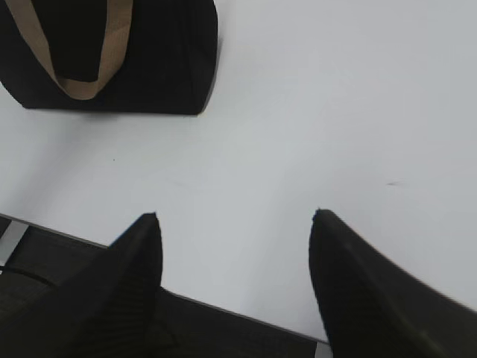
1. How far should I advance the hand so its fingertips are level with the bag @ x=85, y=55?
Approximately 32.8 cm.
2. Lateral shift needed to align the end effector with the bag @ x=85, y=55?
Close to 16.2 cm to the left.
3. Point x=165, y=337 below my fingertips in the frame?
Yes.
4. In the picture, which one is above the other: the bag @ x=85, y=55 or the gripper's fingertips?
The bag @ x=85, y=55 appears above the gripper's fingertips in the picture.
